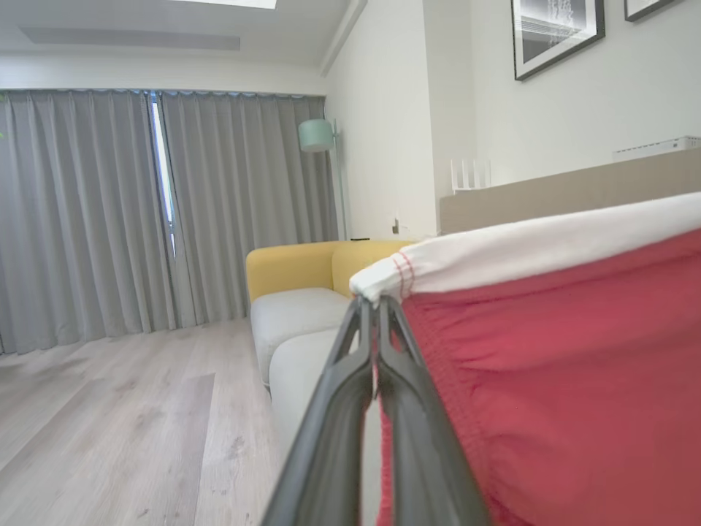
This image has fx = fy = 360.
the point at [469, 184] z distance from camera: 177 cm
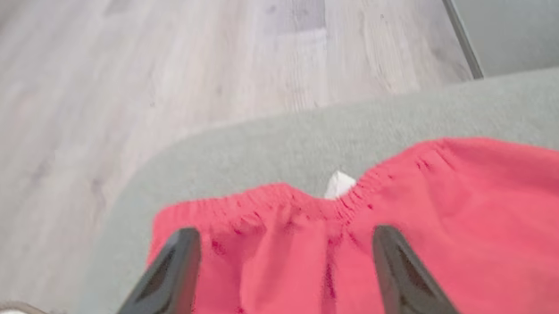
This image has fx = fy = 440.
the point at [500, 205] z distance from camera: 18 cm
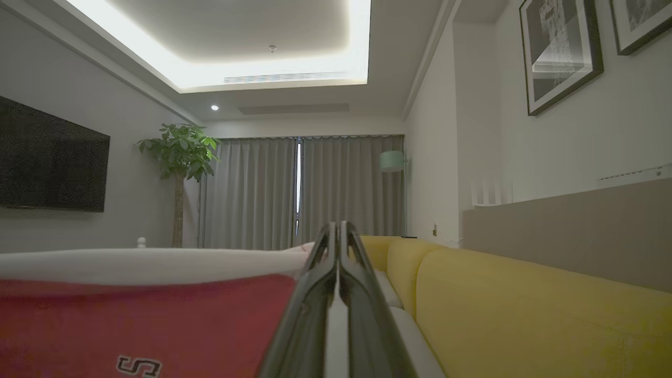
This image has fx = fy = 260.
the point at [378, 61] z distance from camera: 241 cm
